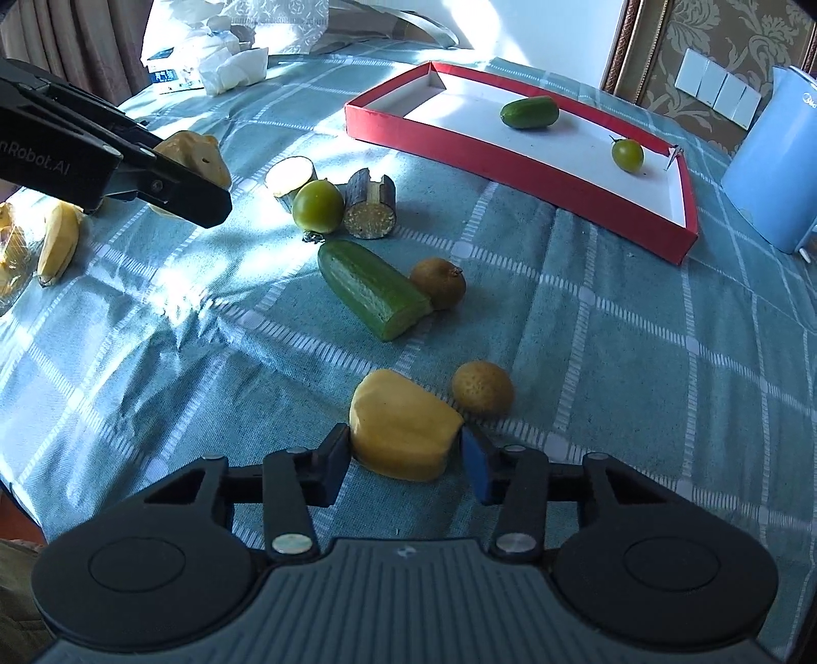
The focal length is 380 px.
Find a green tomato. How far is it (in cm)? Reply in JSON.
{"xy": [628, 155], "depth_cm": 29.8}
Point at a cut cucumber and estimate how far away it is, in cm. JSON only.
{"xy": [389, 305], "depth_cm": 18.4}
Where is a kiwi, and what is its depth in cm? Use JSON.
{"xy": [435, 277], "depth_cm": 20.1}
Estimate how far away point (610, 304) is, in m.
0.227
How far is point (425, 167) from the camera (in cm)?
29.0
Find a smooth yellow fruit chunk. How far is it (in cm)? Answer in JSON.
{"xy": [404, 429], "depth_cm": 13.5}
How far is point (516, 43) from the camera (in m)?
0.589
